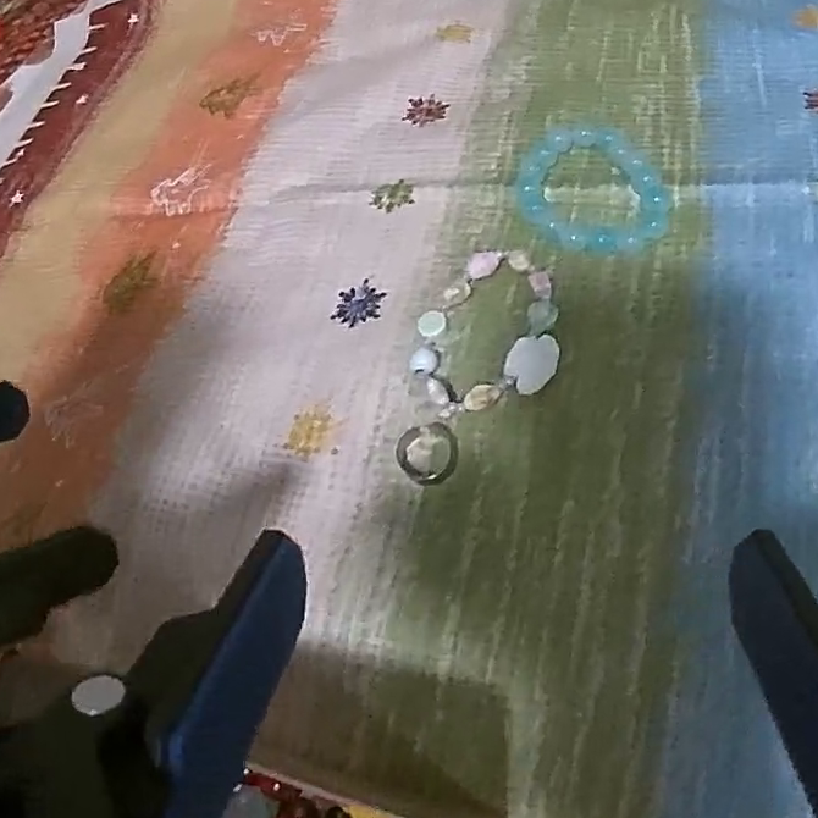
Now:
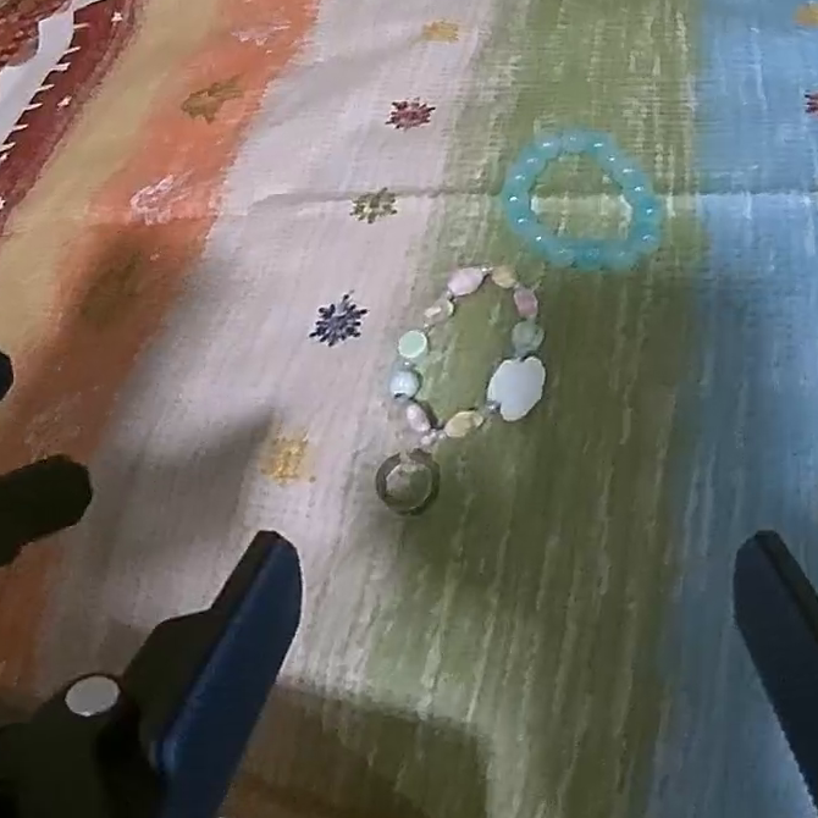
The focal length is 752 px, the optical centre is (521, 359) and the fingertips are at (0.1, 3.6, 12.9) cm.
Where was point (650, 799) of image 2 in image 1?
[664, 752]
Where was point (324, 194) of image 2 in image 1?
[342, 185]
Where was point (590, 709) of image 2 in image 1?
[604, 668]
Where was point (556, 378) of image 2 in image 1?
[570, 354]
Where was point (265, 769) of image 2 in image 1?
[284, 734]
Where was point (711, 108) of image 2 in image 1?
[715, 104]
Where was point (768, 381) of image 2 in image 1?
[771, 357]
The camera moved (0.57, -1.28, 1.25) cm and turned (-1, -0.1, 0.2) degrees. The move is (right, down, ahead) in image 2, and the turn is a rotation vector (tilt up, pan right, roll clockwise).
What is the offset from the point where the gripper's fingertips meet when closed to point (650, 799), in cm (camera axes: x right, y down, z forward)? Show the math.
In image 1: (664, 752)
Lens distortion: too large to triangulate
Depth by eye ≈ 18.0 cm
Right of the camera ≈ 3.6 cm
Down from the camera ≈ 12.2 cm
From the fingertips = (right, down, depth) - fingertips = (3.6, 12.2, 18.0) - (0.1, 3.6, 12.9) = (3.5, 8.6, 5.1) cm
Between the fingers? no
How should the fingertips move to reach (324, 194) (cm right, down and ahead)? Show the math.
In image 1: (342, 185)
Lens distortion: small
Corrected for the turn = (342, 185) rotated by (1, 0.1, -0.2) degrees = (342, 172)
Parallax in y = 172 - 194 = -22 px
Pixels from centre = 172 - 359 = -187 px
Depth = (focal length × move down - pixels from centre × move ahead) / parallax = (752 × (-1.28) - (-187) × 1.25) / (-22) = (-962.56 - (-233.75)) / (-22) = -728.81 / (-22) = 33.1 cm
Right of the camera ≈ -9.1 cm
Down from the camera ≈ -7.6 cm
From the fingertips = (right, down, depth) - fingertips = (-9.1, -7.6, 33.1) - (0.1, 3.6, 12.9) = (-9.2, -11.2, 20.2) cm
Between the fingers? no
